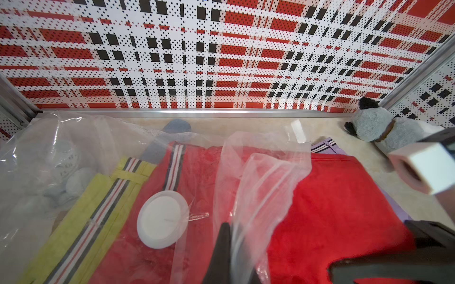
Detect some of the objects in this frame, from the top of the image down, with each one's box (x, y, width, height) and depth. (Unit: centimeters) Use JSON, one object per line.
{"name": "gray plush toy", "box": [345, 97, 99, 57], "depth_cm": 51.0}
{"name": "purple cloth garment", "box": [311, 138, 101, 84], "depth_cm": 48.7}

